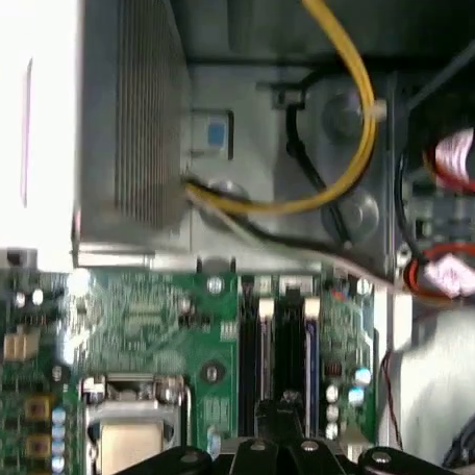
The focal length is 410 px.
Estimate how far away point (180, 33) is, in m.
0.19
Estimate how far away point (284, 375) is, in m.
0.20
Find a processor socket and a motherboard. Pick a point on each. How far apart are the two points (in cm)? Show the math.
Processor socket: pixel (138, 411), depth ≈ 19.7 cm
Motherboard: pixel (60, 379), depth ≈ 20.0 cm
Offset across the image ≈ 4.1 cm
Depth offset = 20.0 - 19.7 = 0.3 cm
Distance = √(offset across the image² + depth offset²) = √(4.1² + 0.3²) = 4.1 cm
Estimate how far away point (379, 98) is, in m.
0.22
